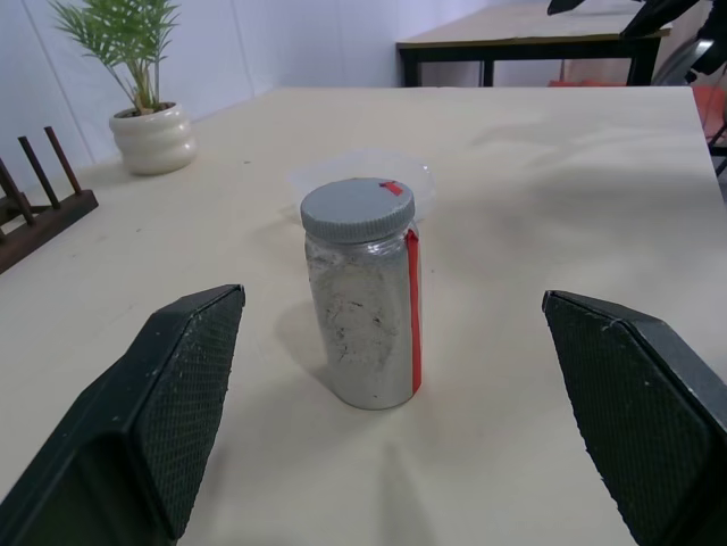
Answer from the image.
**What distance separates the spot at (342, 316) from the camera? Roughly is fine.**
~18 cm

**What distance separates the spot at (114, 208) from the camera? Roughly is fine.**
~46 cm

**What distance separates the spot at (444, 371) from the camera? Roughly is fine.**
~22 cm

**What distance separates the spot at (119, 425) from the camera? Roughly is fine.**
~6 cm

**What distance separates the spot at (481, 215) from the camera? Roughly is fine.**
~36 cm

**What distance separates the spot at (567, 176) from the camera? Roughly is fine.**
~42 cm

